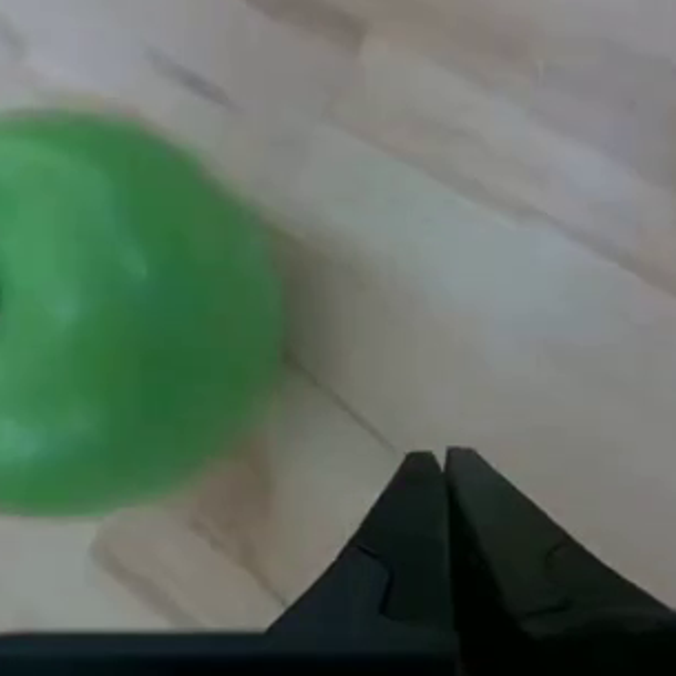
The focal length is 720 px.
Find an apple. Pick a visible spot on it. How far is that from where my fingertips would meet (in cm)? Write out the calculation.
Where the fingertips would meet: at (430, 483), depth: about 10.9 cm
Apple: at (60, 309), depth: about 11.3 cm
Forward = object depth - fingertip depth = 11.3 - 10.9 = 0.4 cm
Right of the fingertips: about -5.8 cm
Down from the fingertips: about -2.7 cm
Total distance = sqrt(forward^2 + right^2 + down^2) = sqrt(0.4^2 + (-5.8)^2 + (-2.7)^2) = 6.4 cm
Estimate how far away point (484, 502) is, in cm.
8.5
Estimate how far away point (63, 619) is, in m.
0.199
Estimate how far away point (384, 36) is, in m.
0.161
